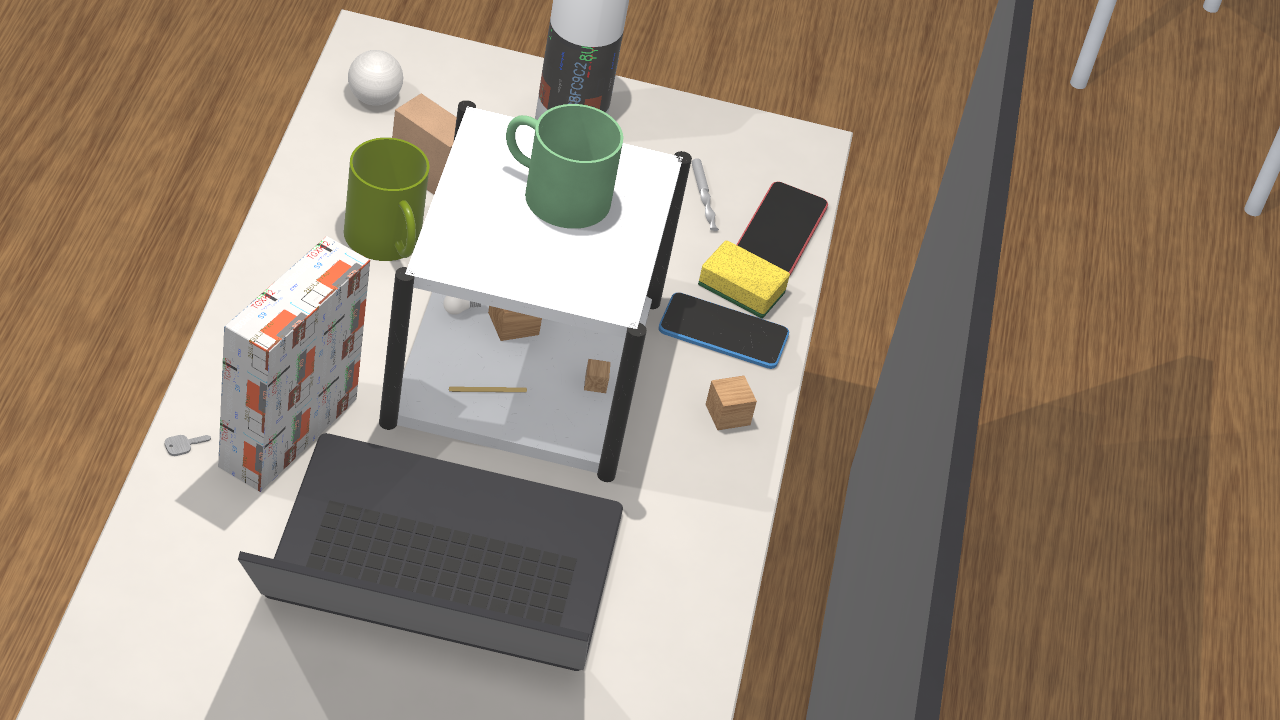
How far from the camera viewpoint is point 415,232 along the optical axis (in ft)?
9.215

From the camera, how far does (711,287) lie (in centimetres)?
291.6

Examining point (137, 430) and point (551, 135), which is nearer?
point (551, 135)

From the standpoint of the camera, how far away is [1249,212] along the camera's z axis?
4116mm

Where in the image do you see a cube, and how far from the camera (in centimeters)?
[731, 402], 274.7 centimeters

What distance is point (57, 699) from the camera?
2399 mm

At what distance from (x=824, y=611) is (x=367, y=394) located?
92.1cm

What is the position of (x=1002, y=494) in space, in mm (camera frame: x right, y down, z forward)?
(519, 193, 3605)

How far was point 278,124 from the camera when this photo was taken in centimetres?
392.0

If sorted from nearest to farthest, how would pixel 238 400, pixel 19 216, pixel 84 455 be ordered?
pixel 238 400, pixel 84 455, pixel 19 216

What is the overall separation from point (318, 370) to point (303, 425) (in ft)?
0.232

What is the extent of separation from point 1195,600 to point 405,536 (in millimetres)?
1392

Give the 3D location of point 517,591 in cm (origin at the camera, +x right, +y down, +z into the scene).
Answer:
(-12.4, 23.5, 255.5)

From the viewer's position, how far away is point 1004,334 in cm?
383.5

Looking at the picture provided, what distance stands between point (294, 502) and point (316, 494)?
0.025m

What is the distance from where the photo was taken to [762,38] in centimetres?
424.9

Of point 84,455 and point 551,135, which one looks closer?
point 551,135

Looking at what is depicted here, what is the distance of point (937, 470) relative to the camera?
236.2 centimetres
